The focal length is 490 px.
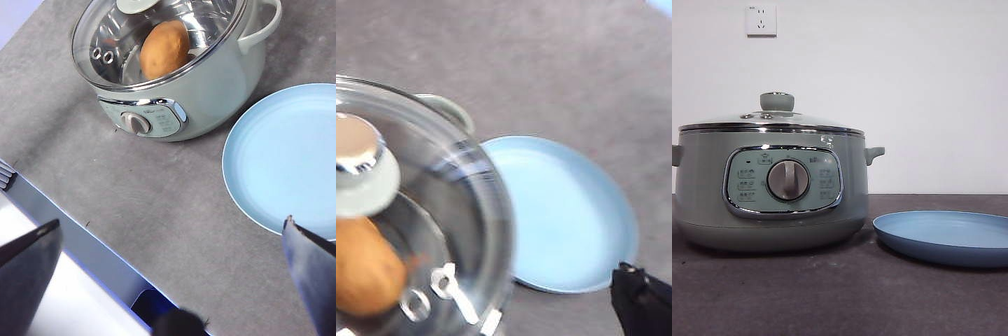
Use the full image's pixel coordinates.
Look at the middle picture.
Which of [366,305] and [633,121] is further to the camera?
[633,121]

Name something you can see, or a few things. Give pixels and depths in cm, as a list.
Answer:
- potato (347, 263): 32.8 cm

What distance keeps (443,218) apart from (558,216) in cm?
17.7

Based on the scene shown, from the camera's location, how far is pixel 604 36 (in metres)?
0.855

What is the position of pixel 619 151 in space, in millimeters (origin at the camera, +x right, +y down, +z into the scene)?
(149, -21, 663)

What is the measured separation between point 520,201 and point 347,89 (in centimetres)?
23.7

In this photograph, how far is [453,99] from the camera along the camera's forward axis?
2.073 feet

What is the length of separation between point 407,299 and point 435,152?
12.0 centimetres

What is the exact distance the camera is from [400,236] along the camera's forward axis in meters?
0.402

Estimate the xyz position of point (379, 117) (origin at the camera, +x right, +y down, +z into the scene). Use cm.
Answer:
(-10.0, -4.1, 38.9)

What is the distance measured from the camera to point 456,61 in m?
0.686

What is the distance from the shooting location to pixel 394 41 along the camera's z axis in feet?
2.213

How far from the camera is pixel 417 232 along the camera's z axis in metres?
0.412

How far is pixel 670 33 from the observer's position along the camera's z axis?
92.9cm

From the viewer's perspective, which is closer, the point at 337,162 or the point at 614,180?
the point at 337,162

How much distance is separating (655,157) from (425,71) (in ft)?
1.067

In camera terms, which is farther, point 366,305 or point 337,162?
point 366,305

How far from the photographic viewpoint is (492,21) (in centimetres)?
78.7
